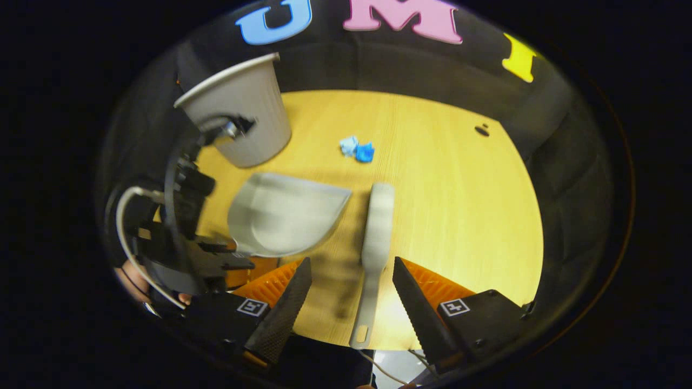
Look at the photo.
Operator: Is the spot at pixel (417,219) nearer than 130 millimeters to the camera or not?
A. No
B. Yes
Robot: A
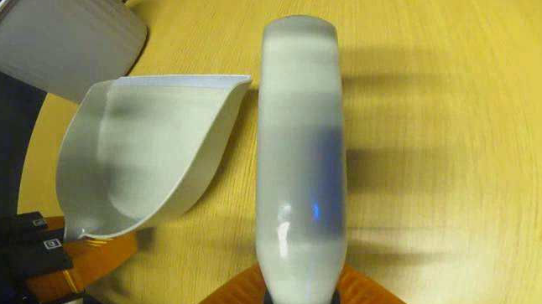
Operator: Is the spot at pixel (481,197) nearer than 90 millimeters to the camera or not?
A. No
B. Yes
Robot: A
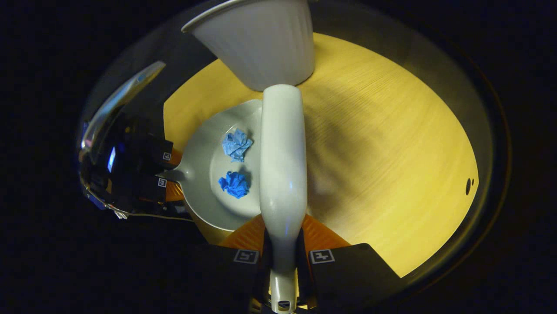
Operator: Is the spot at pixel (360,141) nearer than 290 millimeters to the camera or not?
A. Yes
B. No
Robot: A
